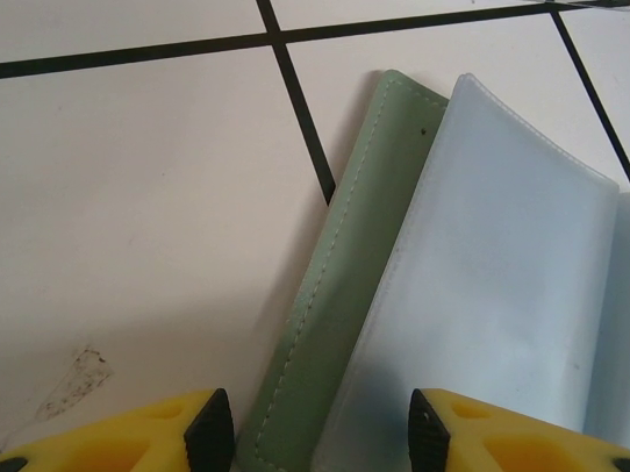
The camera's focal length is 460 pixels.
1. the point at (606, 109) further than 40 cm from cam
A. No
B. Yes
A
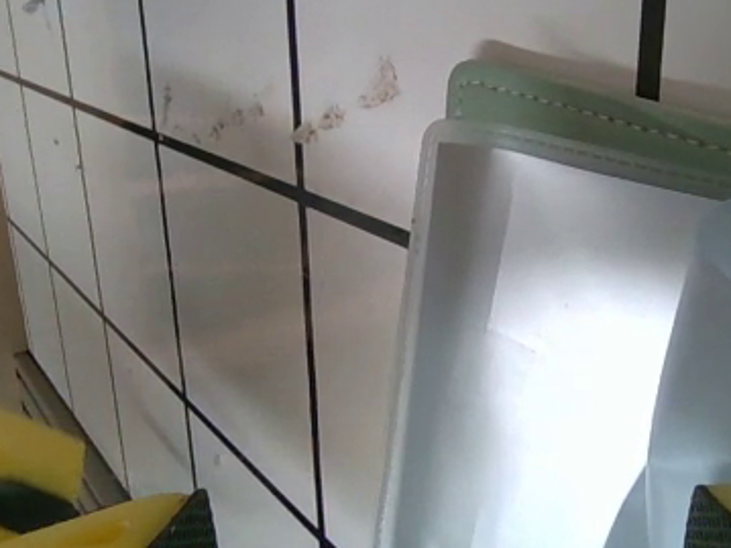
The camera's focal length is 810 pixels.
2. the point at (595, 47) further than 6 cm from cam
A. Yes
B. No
A
